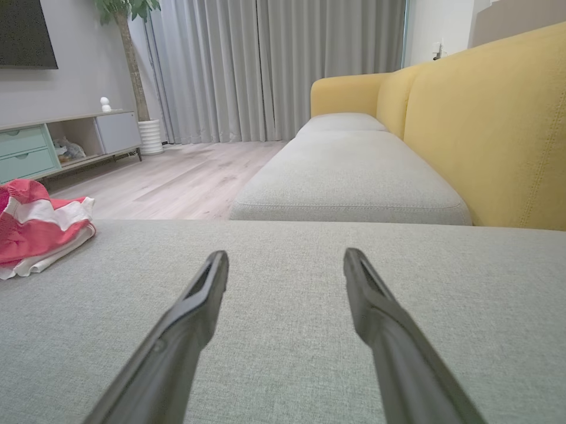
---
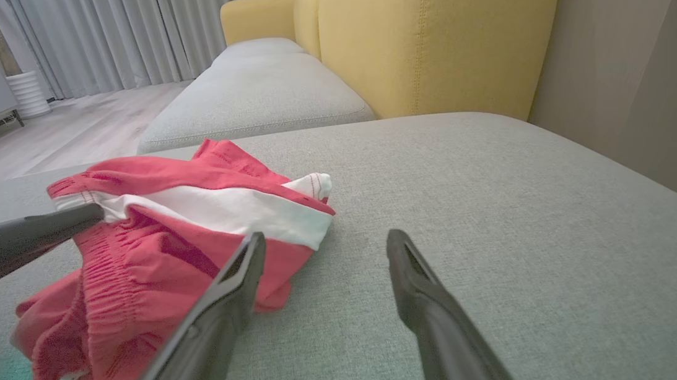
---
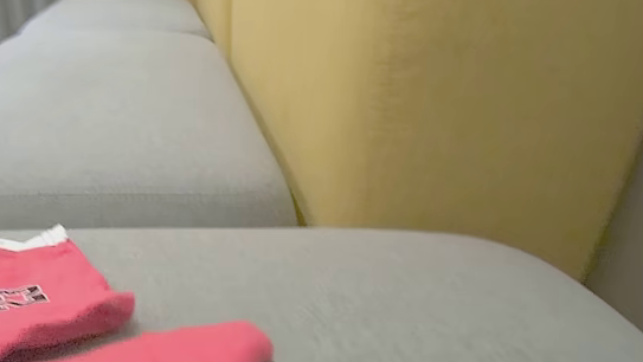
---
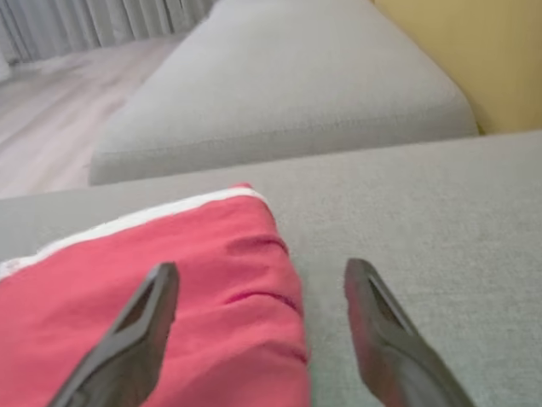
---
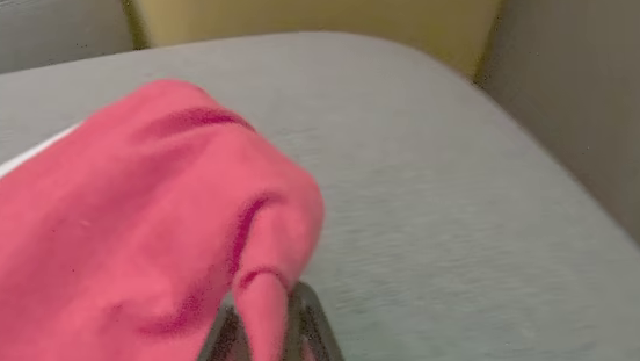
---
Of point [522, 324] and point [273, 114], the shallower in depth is point [522, 324].
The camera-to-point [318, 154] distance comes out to 0.28 m.
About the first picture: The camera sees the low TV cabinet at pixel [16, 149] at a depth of 1.87 m.
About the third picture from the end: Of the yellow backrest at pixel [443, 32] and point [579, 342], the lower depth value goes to point [579, 342].
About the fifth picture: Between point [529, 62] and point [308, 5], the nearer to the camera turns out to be point [308, 5].
